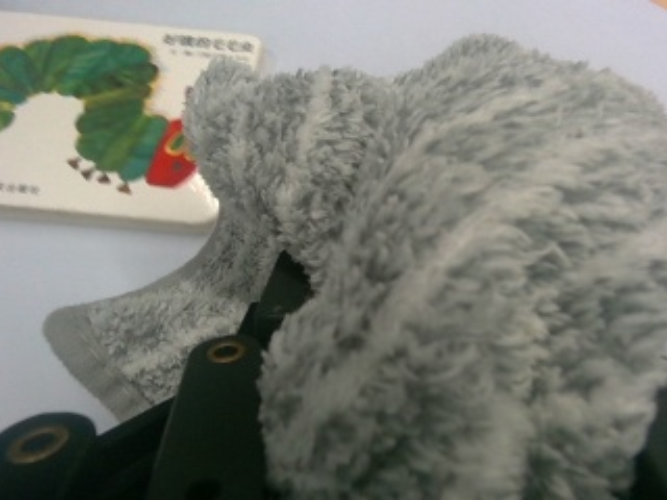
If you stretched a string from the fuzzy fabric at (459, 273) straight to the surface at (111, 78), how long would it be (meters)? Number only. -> 0.254
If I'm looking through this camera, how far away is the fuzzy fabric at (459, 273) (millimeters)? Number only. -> 57
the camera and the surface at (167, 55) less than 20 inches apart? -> yes
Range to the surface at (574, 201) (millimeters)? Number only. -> 60
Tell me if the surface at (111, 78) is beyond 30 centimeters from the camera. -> no
